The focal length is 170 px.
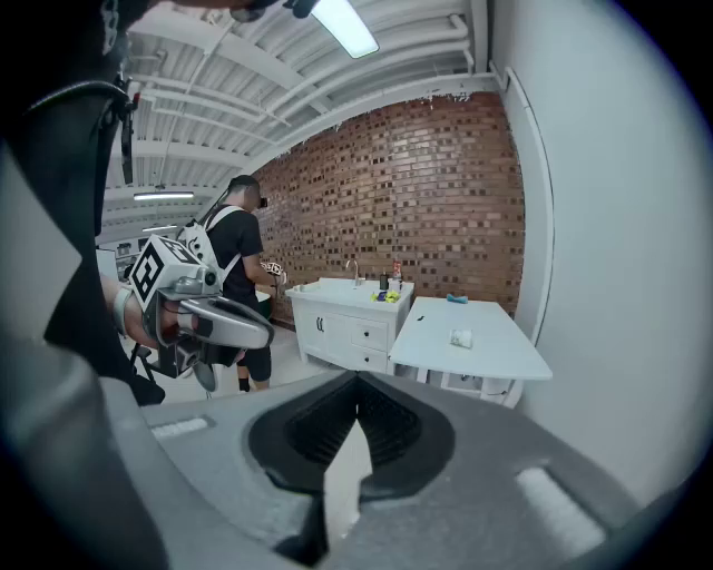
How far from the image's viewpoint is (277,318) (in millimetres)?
2438

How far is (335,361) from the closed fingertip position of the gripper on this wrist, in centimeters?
142.5

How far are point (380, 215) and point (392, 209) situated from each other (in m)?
0.122

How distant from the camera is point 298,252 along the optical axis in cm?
200.1

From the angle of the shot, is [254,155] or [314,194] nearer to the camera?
[314,194]

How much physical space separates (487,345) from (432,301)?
59.3 centimetres

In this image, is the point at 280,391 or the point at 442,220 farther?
the point at 442,220

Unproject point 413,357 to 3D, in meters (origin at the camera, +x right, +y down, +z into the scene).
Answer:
(0.193, 0.268, 0.555)

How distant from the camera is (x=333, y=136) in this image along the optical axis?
4.818ft

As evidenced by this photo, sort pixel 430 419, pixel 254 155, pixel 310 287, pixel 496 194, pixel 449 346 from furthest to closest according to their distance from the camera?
pixel 254 155, pixel 310 287, pixel 496 194, pixel 449 346, pixel 430 419

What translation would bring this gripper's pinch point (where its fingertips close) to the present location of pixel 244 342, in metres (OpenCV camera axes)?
(-0.116, 0.010, 0.046)

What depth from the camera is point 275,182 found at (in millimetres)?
1982

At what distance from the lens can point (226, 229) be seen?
2.087 ft

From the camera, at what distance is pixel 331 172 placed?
1.573m

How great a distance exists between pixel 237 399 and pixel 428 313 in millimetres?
1006

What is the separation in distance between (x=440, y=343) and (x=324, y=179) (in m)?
1.847

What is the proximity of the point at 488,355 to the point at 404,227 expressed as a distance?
1.139 m

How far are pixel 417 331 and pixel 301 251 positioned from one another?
1.694m

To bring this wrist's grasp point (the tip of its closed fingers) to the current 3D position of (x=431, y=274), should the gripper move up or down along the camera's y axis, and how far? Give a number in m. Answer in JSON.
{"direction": "up", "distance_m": 0.129}

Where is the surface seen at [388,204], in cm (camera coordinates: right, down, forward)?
(25.1, -70.1, 138.5)

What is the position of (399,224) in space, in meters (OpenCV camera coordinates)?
(0.341, -0.511, 1.377)

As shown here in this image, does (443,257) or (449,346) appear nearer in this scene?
(449,346)

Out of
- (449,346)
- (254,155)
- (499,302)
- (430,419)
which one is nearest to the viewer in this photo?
(430,419)

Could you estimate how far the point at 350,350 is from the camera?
1264mm

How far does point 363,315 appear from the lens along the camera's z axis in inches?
44.88

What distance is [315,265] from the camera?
1.909 meters

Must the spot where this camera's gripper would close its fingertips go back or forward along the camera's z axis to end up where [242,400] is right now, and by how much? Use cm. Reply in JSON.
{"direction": "back", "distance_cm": 5.1}
